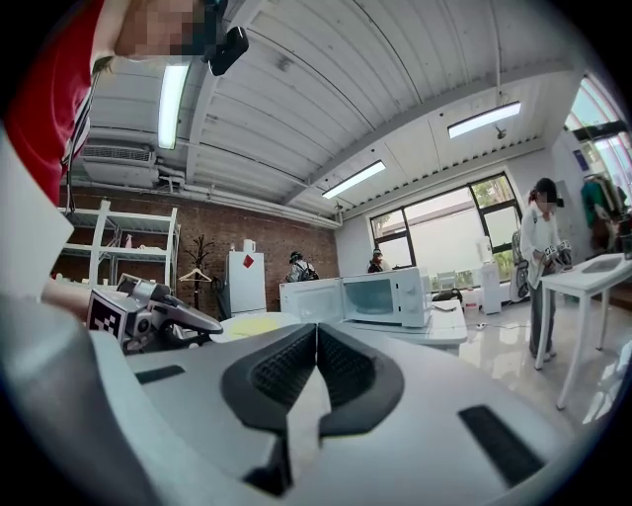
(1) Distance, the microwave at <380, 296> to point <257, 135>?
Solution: 2.20 m
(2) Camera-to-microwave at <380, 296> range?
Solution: 0.86 m
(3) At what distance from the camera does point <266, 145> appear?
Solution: 1.74 m
